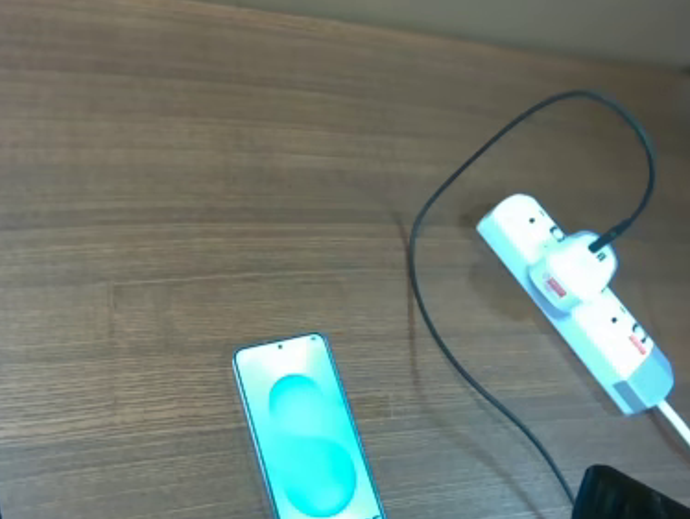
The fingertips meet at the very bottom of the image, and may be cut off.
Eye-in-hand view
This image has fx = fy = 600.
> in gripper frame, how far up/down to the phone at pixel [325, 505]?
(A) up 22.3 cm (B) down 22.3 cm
B
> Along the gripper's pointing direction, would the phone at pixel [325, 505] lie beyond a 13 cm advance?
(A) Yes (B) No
A
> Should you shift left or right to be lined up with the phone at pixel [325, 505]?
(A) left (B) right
B
